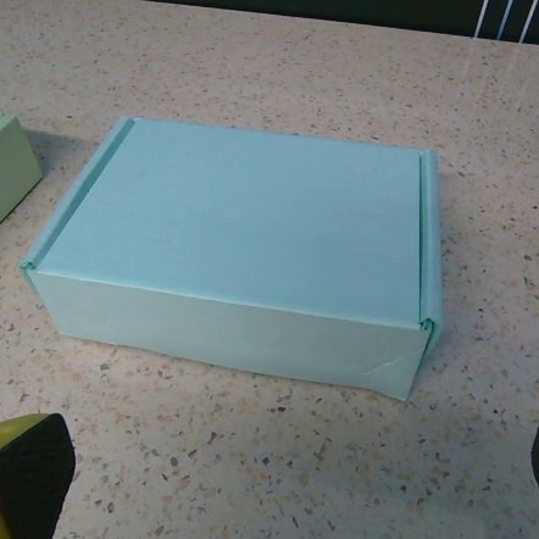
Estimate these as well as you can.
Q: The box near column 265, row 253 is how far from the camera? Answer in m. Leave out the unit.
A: 0.180
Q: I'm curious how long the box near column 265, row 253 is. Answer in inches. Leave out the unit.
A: 6.0
